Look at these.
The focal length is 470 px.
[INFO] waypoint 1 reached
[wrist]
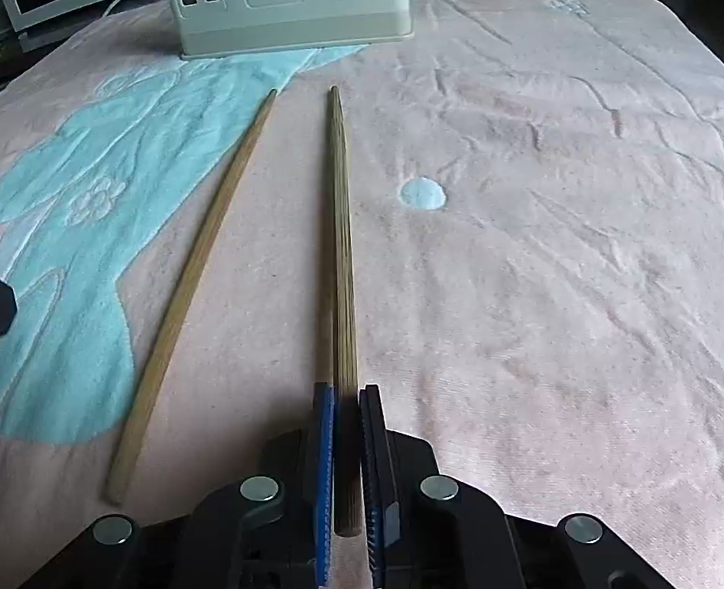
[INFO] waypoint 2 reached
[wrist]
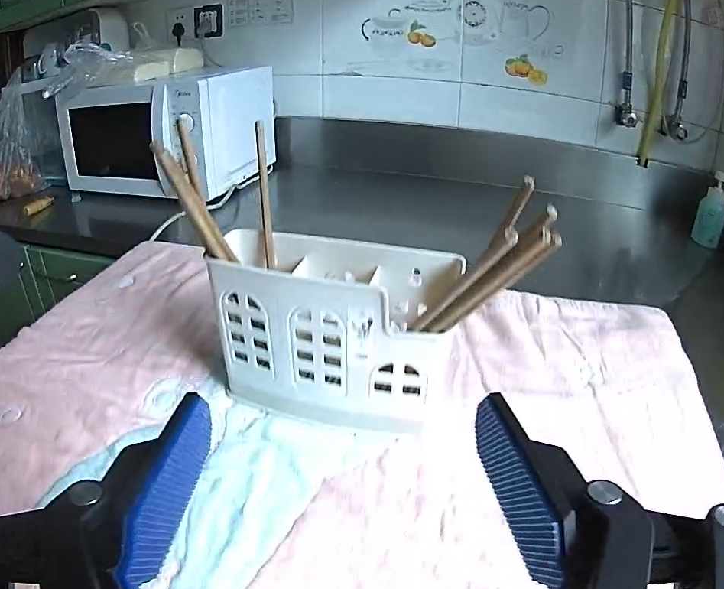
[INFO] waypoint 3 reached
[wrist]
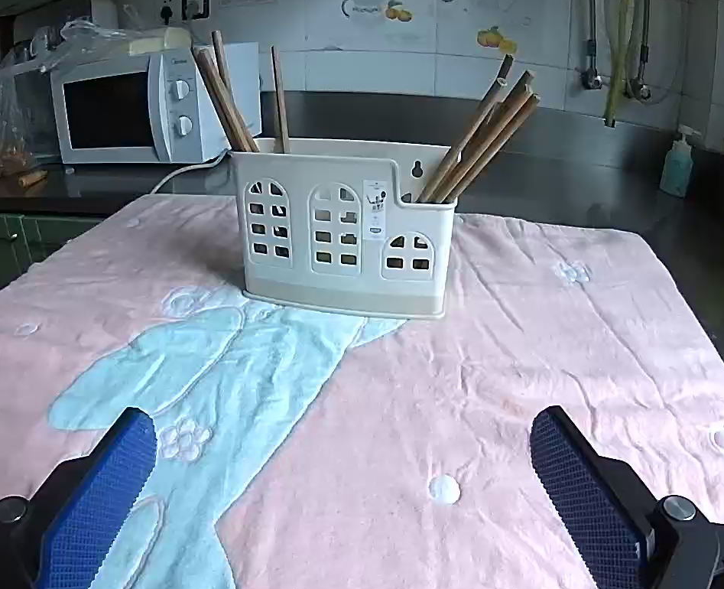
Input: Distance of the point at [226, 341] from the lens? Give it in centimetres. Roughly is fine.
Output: 39 cm
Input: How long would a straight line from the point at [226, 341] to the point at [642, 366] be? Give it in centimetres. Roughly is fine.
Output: 36 cm
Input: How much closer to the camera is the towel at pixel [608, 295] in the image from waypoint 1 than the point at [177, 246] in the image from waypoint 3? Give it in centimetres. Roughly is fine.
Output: 39 cm
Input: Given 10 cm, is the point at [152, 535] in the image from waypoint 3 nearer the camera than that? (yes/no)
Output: No
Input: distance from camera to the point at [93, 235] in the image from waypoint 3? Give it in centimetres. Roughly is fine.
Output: 58 cm
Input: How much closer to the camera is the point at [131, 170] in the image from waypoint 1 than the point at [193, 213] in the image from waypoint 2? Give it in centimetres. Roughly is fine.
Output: 8 cm
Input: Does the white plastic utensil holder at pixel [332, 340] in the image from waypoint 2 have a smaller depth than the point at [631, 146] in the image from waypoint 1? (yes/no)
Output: No
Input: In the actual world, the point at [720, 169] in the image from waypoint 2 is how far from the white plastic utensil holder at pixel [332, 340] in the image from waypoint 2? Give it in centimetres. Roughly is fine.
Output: 105 cm
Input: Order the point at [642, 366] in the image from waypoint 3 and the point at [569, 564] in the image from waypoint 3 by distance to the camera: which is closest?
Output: The point at [569, 564] in the image from waypoint 3
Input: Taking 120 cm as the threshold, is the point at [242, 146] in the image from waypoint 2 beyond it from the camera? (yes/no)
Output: No
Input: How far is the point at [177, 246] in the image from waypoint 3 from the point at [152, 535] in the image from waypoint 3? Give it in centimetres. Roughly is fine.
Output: 39 cm
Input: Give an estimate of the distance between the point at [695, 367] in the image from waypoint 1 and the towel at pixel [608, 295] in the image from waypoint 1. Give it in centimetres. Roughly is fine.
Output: 4 cm
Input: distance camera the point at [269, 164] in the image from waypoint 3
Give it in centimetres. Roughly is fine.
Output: 38 cm
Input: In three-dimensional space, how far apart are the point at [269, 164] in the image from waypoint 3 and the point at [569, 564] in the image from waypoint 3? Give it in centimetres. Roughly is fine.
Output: 36 cm
